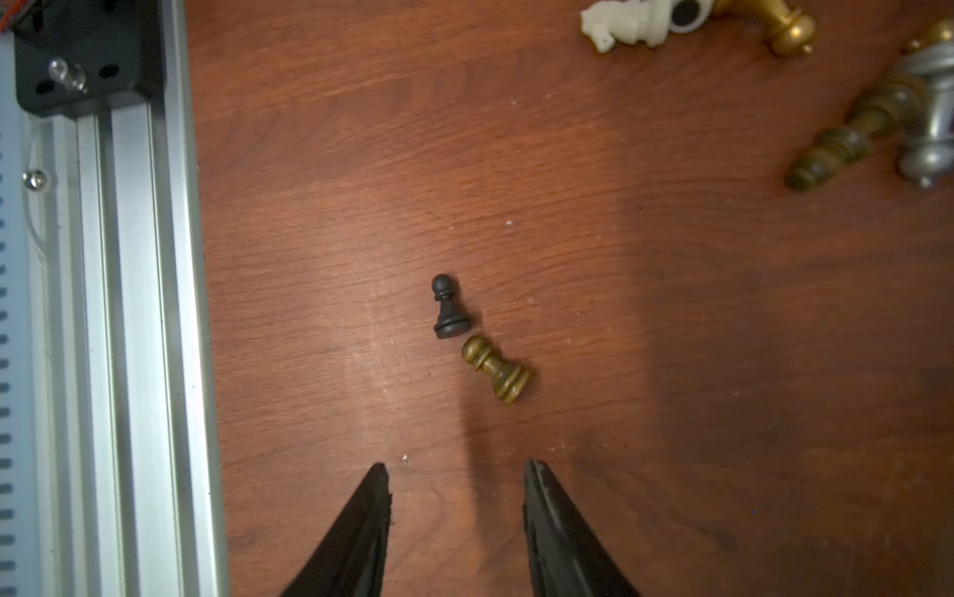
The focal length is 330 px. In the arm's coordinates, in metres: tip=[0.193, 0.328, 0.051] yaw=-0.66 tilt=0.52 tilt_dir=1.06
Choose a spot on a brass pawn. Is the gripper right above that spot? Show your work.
Brass pawn: at (498, 369)
Going straight down, the gripper lands at: (475, 432)
Error right in the image ≈ 0.010 m
Error up in the image ≈ 0.025 m
Image right, in the arm's axes = (cos(yaw), sin(yaw)) = (cos(-0.66), sin(-0.66)) = (0.790, -0.613)
Image up, in the arm's axes = (-sin(yaw), cos(yaw)) = (0.613, 0.790)
Move = error right × image right + error up × image up = 0.010 × (0.790, -0.613) + 0.025 × (0.613, 0.790) = (0.023, 0.014) m
Goal = tip + move = (0.193, 0.328) + (0.023, 0.014) = (0.216, 0.342) m
Length of the move = √(0.023² + 0.014²) = 0.027 m
Lined up (within 0.02 m)? 0.027 ≥ 0.02, so no
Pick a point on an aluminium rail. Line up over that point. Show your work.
Aluminium rail: at (129, 310)
Going straight down, the gripper lands at: (475, 432)
Error right in the image ≈ -0.168 m
Error up in the image ≈ 0.045 m
Image right, in the arm's axes = (cos(yaw), sin(yaw)) = (cos(-0.66), sin(-0.66)) = (0.790, -0.613)
Image up, in the arm's axes = (-sin(yaw), cos(yaw)) = (0.613, 0.790)
Move = error right × image right + error up × image up = -0.168 × (0.790, -0.613) + 0.045 × (0.613, 0.790) = (-0.105, 0.139) m
Goal = tip + move = (0.193, 0.328) + (-0.105, 0.139) = (0.088, 0.467) m
Length of the move = √((-0.105)² + 0.139²) = 0.174 m
Lined up to begin with (within 0.02 m)? 0.174 ≥ 0.02, so no
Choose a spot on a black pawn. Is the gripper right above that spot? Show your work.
Black pawn: at (448, 307)
Going straight down, the gripper lands at: (475, 432)
Error right in the image ≈ -0.010 m
Error up in the image ≈ 0.048 m
Image right, in the arm's axes = (cos(yaw), sin(yaw)) = (cos(-0.66), sin(-0.66)) = (0.790, -0.613)
Image up, in the arm's axes = (-sin(yaw), cos(yaw)) = (0.613, 0.790)
Move = error right × image right + error up × image up = -0.010 × (0.790, -0.613) + 0.048 × (0.613, 0.790) = (0.022, 0.044) m
Goal = tip + move = (0.193, 0.328) + (0.022, 0.044) = (0.215, 0.372) m
Length of the move = √(0.022² + 0.044²) = 0.049 m
Lined up (within 0.02 m)? 0.049 ≥ 0.02, so no
